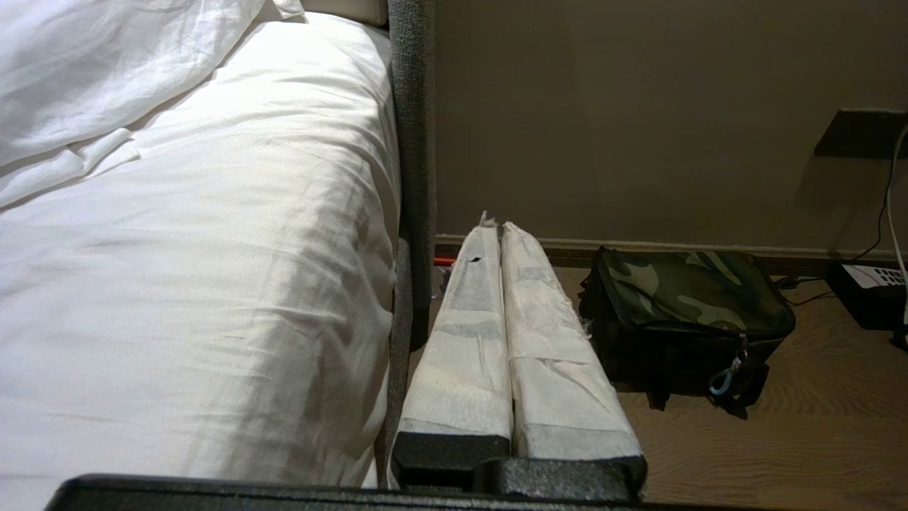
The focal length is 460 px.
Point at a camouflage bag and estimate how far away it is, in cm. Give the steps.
Position in the image: (685, 311)
Endpoints: (680, 393), (693, 252)
Size in the image = sqrt((693 - 680)**2 + (393 - 252)**2) = 142 px
Actual size ~ 26.3 cm
Distance = focal length * actual size / size in the image = 460 * 26.3 / 142 = 85.2 cm
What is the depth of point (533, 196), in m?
0.977
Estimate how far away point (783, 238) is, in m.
1.024
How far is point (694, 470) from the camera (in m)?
0.750
